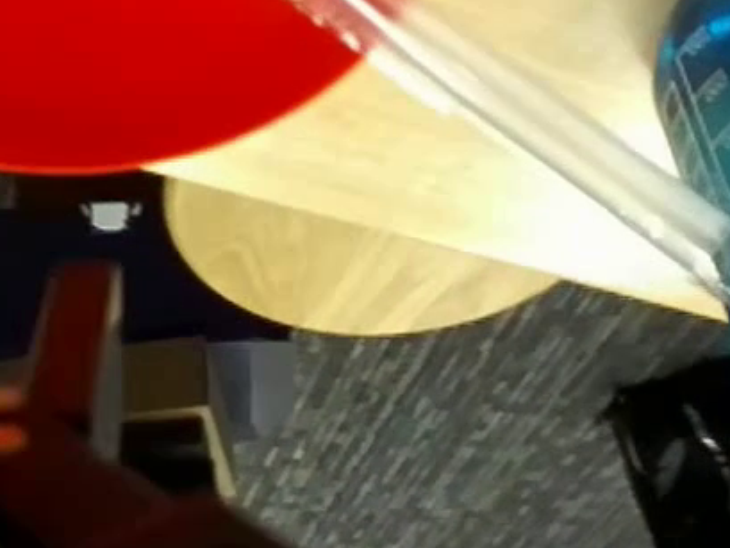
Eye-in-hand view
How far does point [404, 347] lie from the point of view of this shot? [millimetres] Roughly 2009 millimetres.
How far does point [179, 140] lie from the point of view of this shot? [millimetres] Roughly 288 millimetres.
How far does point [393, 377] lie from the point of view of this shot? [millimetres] Roughly 2085 millimetres.
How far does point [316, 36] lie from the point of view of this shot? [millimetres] Roughly 280 millimetres.
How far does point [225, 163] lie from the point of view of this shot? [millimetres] Roughly 410 millimetres.
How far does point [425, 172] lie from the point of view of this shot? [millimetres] Roughly 425 millimetres.
